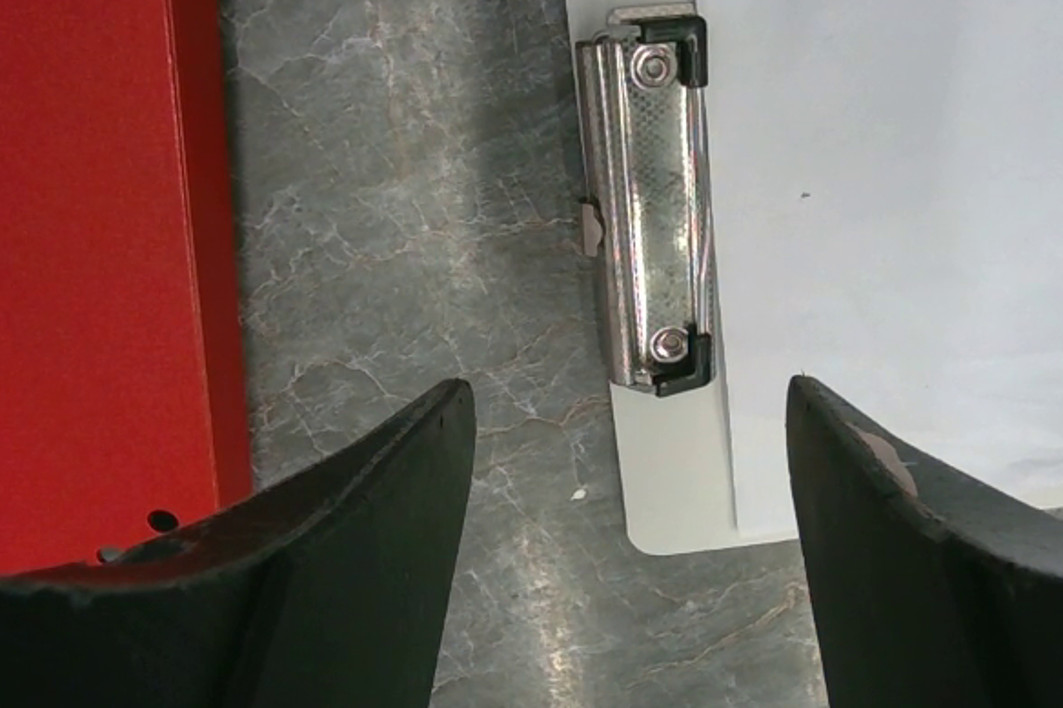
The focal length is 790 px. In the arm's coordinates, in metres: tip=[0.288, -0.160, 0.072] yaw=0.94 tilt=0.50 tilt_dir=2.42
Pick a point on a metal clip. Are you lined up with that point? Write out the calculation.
Metal clip: at (643, 70)
Going straight down, the gripper lands at: (616, 287)
Error right in the picture: about 0.007 m
Error up in the picture: about 0.055 m
Picture right, in the arm's axes = (cos(yaw), sin(yaw)) = (cos(0.94), sin(0.94)) = (0.590, 0.808)
Picture up, in the arm's axes = (-sin(yaw), cos(yaw)) = (-0.808, 0.590)
Move = error right * picture right + error up * picture up = 0.007 * (0.590, 0.808) + 0.055 * (-0.808, 0.590) = (-0.040, 0.038) m
Goal = tip + move = (0.288, -0.160) + (-0.040, 0.038) = (0.248, -0.122) m
Length of the move = sqrt((-0.040)^2 + 0.038^2) = 0.055 m
Lined up (within 0.02 m)? 0.055 >= 0.02, so no
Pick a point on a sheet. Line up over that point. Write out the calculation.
Sheet: at (1056, 51)
Going straight down, the gripper lands at: (616, 287)
Error right in the picture: about 0.106 m
Error up in the picture: about 0.058 m
Picture right, in the arm's axes = (cos(yaw), sin(yaw)) = (cos(0.94), sin(0.94)) = (0.590, 0.808)
Picture up, in the arm's axes = (-sin(yaw), cos(yaw)) = (-0.808, 0.590)
Move = error right * picture right + error up * picture up = 0.106 * (0.590, 0.808) + 0.058 * (-0.808, 0.590) = (0.016, 0.120) m
Goal = tip + move = (0.288, -0.160) + (0.016, 0.120) = (0.304, -0.040) m
Length of the move = sqrt(0.016^2 + 0.120^2) = 0.121 m
Lined up to begin with (within 0.02 m)? 0.121 >= 0.02, so no
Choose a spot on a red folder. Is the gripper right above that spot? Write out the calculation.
Red folder: at (48, 352)
Going straight down, the gripper lands at: (616, 287)
Error right in the picture: about -0.135 m
Error up in the picture: about -0.007 m
Picture right, in the arm's axes = (cos(yaw), sin(yaw)) = (cos(0.94), sin(0.94)) = (0.590, 0.808)
Picture up, in the arm's axes = (-sin(yaw), cos(yaw)) = (-0.808, 0.590)
Move = error right * picture right + error up * picture up = -0.135 * (0.590, 0.808) + (-0.007) * (-0.808, 0.590) = (-0.074, -0.113) m
Goal = tip + move = (0.288, -0.160) + (-0.074, -0.113) = (0.214, -0.273) m
Length of the move = sqrt((-0.074)^2 + (-0.113)^2) = 0.135 m
Lined up (within 0.02 m)? 0.135 >= 0.02, so no
